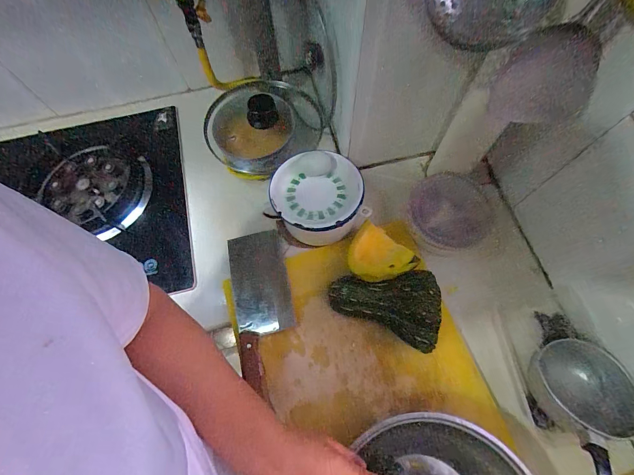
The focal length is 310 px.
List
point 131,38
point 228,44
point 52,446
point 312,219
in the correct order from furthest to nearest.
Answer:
point 131,38 > point 228,44 > point 312,219 > point 52,446

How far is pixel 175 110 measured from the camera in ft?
2.359

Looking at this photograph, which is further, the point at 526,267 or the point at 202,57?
the point at 202,57

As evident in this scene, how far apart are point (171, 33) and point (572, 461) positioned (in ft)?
3.091

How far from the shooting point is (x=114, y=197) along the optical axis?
2.030 feet

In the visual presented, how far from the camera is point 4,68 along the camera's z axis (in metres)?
0.624

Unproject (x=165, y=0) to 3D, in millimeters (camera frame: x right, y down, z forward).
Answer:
(-249, -390, 514)

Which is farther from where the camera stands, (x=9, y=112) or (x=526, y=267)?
(x=9, y=112)

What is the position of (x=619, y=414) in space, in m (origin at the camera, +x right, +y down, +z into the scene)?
(0.398, 0.232, 0.411)

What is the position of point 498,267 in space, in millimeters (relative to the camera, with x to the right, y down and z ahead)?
(308, 50, 530)

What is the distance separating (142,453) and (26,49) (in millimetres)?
826

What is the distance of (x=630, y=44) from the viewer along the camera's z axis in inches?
14.10

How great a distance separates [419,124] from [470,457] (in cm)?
52.0

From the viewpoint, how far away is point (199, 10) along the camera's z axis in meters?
0.497

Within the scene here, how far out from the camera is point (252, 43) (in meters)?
0.503

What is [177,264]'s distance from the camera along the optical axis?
0.678m

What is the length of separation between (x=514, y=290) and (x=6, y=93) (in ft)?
3.485

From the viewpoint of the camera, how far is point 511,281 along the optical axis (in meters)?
0.521

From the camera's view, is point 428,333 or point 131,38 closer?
point 428,333

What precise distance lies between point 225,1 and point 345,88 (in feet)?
0.691

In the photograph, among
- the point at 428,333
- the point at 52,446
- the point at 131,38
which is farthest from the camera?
the point at 131,38

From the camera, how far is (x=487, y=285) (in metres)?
0.521

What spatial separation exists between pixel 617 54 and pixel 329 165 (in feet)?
1.253
